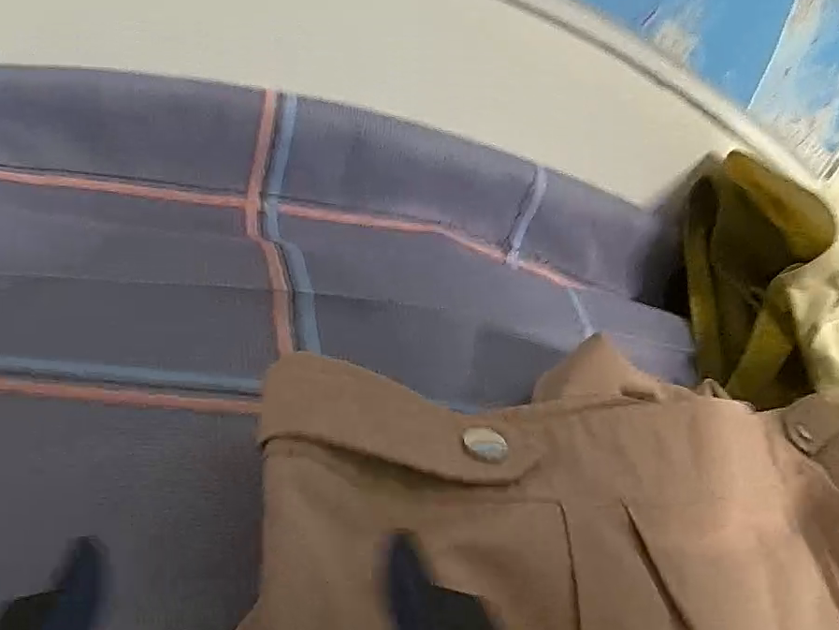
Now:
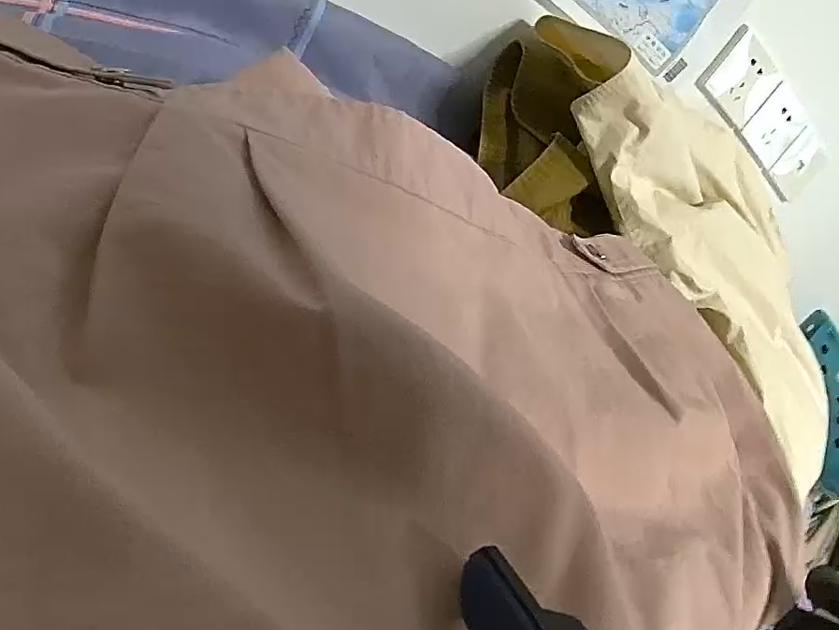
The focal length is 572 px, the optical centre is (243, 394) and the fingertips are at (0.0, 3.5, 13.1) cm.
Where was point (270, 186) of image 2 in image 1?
[672, 585]
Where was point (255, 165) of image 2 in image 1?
[654, 561]
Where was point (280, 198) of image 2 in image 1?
[681, 598]
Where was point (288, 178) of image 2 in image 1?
[674, 560]
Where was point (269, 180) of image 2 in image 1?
[668, 576]
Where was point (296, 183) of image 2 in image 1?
[679, 560]
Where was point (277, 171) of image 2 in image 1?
[667, 557]
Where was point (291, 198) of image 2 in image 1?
[685, 590]
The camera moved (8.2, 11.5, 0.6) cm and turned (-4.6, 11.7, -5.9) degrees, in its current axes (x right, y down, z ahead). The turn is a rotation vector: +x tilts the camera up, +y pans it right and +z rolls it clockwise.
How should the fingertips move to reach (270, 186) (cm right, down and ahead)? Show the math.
In image 1: (672, 585)
Lens distortion: too large to triangulate
Estimated depth ≈ 14.2 cm
Right of the camera ≈ 0.7 cm
Down from the camera ≈ -5.4 cm
From the fingertips = (right, down, depth) - fingertips = (0.7, -5.4, 14.2) - (0.0, 3.5, 13.1) = (0.7, -8.9, 1.1) cm
Would closing now pinch that exact spot? no
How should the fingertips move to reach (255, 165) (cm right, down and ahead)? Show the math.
In image 1: (654, 561)
Lens distortion: too large to triangulate
Estimated depth ≈ 14.7 cm
Right of the camera ≈ 0.3 cm
Down from the camera ≈ -6.2 cm
From the fingertips = (right, down, depth) - fingertips = (0.3, -6.2, 14.7) - (0.0, 3.5, 13.1) = (0.3, -9.7, 1.6) cm
Would closing now pinch that exact spot? no
